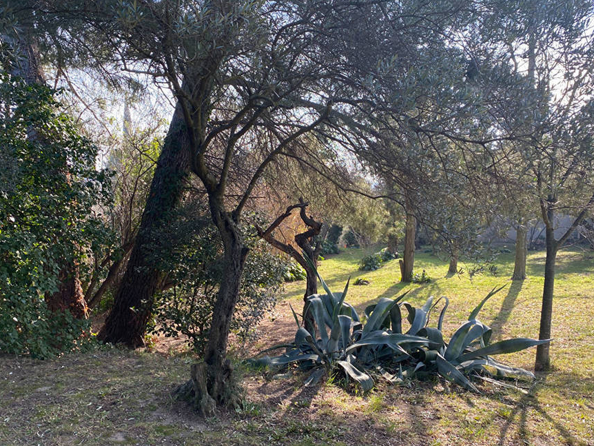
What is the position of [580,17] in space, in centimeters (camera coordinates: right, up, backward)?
(255, 184, -438)

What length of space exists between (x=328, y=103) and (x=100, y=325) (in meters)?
6.97

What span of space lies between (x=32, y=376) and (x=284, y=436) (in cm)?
258

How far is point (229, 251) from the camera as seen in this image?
14.1 feet

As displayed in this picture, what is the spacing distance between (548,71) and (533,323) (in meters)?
6.05

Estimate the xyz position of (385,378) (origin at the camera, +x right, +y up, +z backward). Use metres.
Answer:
(0.94, -1.65, -5.13)

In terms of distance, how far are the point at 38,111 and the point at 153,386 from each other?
3186 mm

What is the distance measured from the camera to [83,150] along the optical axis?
5678 mm

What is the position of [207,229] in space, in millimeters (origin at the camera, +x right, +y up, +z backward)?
(-1213, -94, -6478)

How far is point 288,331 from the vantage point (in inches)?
380

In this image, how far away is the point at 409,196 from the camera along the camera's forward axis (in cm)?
495

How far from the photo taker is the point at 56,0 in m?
4.60

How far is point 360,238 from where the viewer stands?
650 inches

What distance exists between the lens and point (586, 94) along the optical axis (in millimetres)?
4311

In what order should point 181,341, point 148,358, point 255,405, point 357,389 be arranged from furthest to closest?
point 181,341 > point 148,358 > point 357,389 > point 255,405

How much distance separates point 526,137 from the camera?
4.18m

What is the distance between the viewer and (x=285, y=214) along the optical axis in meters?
6.29

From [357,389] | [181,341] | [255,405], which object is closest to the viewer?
[255,405]

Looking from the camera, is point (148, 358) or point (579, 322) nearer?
point (148, 358)

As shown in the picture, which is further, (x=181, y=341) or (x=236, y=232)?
(x=181, y=341)

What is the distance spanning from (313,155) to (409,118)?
294 cm

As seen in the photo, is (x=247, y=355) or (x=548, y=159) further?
(x=247, y=355)

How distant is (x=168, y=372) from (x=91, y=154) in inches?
109
